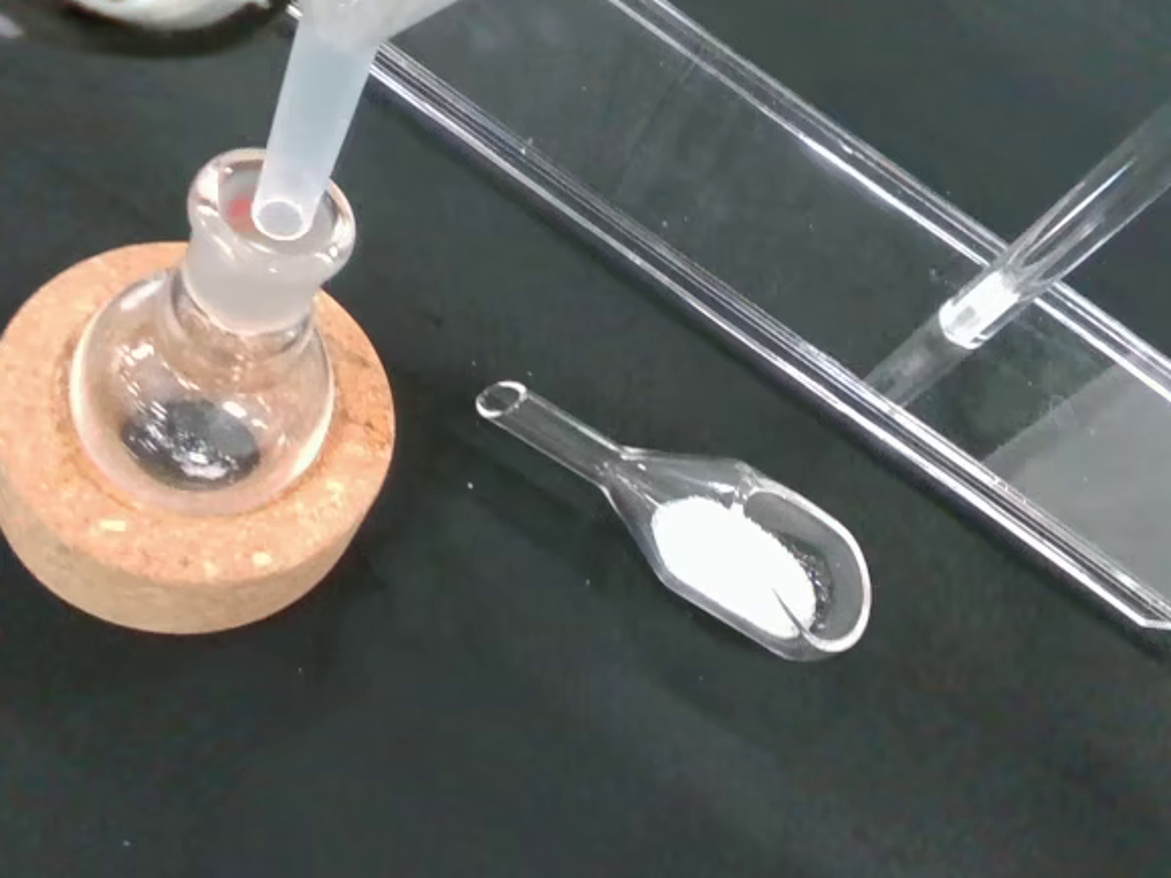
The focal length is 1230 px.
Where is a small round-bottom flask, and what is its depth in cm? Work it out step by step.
Location: (198, 372)
Edge pixels: (98, 317), (321, 345)
Size in the image = sqrt((321 - 98)^2 + (345 - 317)^2) = 225 px
True size: about 4.2 cm
Depth = focal length * true size / size in the image = 1230 * 4.2 / 225 = 23.0 cm
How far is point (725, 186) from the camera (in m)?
0.380
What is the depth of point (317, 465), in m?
0.250
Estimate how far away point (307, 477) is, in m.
0.248
